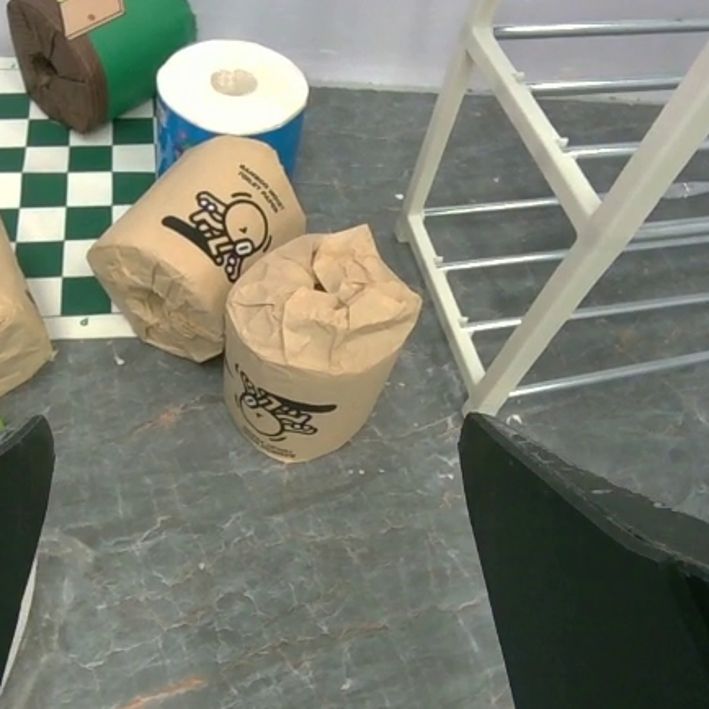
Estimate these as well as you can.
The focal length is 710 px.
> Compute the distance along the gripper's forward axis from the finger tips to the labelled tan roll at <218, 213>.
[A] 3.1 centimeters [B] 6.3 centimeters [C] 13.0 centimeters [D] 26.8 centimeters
[D]
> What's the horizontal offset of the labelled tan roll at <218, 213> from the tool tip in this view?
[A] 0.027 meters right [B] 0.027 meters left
[B]
